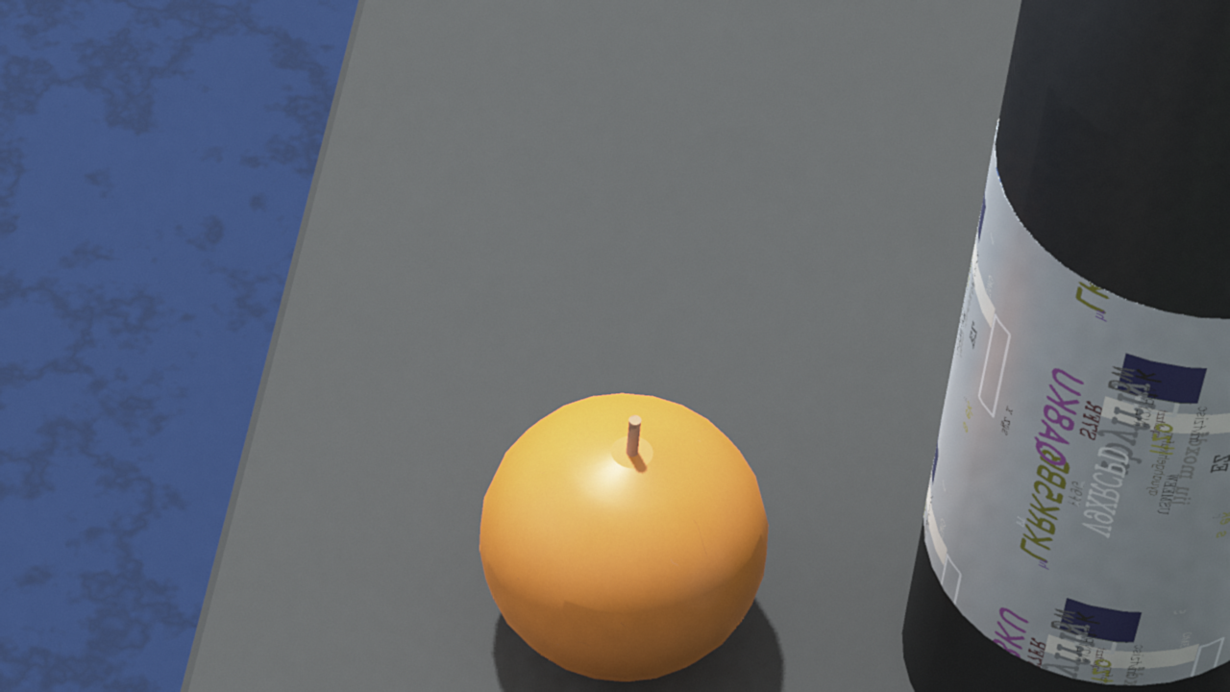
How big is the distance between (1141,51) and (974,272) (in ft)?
0.280

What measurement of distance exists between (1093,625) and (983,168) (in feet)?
0.624

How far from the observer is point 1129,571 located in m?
0.725

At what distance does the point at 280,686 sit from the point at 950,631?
14.1cm

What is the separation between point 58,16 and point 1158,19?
1.221 meters

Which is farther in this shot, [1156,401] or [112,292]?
[112,292]

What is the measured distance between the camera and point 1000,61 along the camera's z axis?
927 millimetres

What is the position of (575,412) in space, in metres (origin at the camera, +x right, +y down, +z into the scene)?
(-0.008, 0.014, 0.777)

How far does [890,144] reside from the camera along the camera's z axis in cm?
90.6

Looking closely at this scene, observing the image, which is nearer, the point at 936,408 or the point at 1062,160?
the point at 1062,160

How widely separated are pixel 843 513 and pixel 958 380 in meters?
0.101

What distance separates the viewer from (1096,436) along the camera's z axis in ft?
2.295

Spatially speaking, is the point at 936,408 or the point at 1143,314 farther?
the point at 936,408

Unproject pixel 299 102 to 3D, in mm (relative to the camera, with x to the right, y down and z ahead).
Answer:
(-149, -115, 1771)

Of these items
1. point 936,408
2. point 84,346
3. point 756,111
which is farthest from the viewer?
point 84,346

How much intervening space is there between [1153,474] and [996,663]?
0.246 ft

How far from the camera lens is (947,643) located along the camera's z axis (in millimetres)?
773

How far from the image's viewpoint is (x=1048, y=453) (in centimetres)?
71.0

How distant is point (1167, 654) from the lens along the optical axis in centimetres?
74.6

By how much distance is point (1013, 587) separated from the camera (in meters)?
0.742

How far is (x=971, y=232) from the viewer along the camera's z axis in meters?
0.888

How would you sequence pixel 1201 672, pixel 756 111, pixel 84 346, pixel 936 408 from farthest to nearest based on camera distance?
1. pixel 84 346
2. pixel 756 111
3. pixel 936 408
4. pixel 1201 672

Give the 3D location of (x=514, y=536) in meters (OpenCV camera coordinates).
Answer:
(-0.020, 0.039, 0.766)
